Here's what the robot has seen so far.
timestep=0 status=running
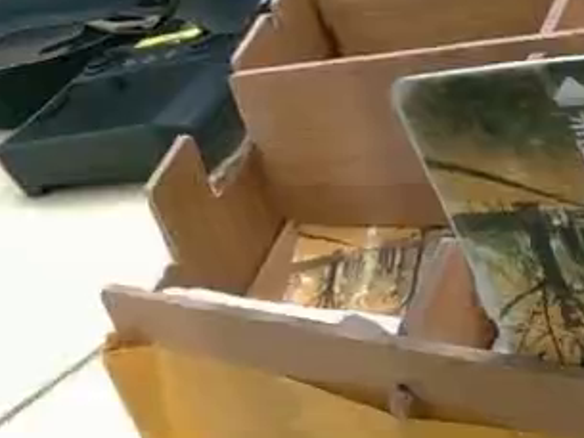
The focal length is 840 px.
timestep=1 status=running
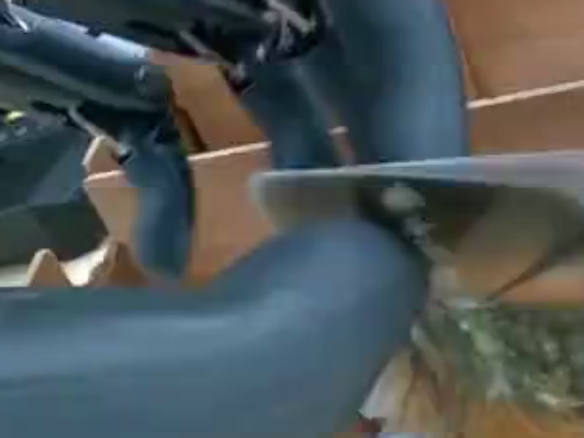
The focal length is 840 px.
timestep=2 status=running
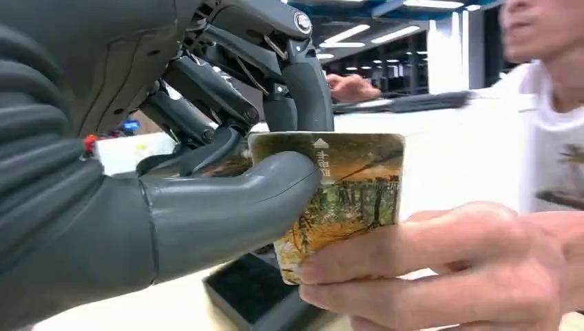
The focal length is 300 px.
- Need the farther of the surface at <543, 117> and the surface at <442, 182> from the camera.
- The surface at <543, 117> is the more distant one.
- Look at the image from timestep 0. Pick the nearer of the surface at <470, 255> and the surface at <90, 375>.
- The surface at <470, 255> is the nearer one.
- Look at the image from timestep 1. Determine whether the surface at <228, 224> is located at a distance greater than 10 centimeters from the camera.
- yes
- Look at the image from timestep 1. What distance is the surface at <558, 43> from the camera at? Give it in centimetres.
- The depth is 20.6 centimeters.
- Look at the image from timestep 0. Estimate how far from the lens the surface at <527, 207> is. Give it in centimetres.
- Maybe 11.5 centimeters.
